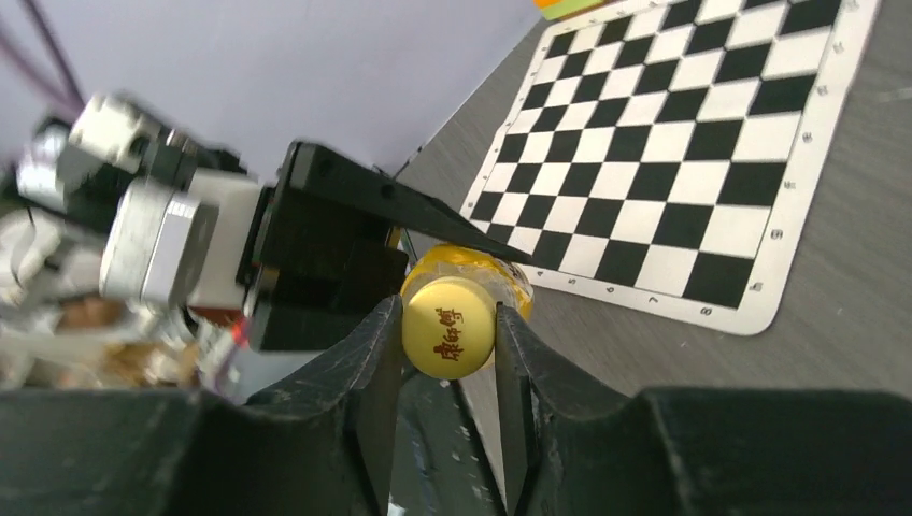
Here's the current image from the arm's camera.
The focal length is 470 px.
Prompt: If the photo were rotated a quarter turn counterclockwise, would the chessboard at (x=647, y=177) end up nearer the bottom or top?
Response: Top

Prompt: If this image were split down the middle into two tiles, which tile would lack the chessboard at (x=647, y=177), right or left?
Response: Left

